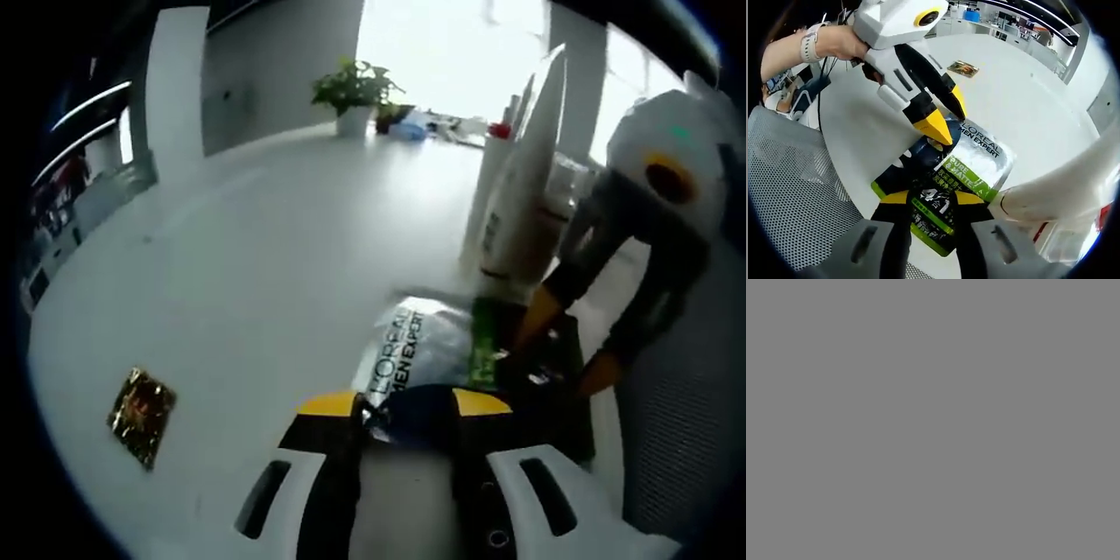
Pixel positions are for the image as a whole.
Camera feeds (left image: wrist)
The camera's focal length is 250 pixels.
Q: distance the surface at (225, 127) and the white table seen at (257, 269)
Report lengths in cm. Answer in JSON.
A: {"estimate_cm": 301.1}
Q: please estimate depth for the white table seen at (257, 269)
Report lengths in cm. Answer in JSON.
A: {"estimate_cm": 19.7}
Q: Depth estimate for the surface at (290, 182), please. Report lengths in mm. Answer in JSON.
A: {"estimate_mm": 374}
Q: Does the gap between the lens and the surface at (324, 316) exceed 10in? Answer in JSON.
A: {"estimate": false}
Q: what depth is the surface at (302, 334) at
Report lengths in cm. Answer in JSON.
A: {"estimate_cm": 15.2}
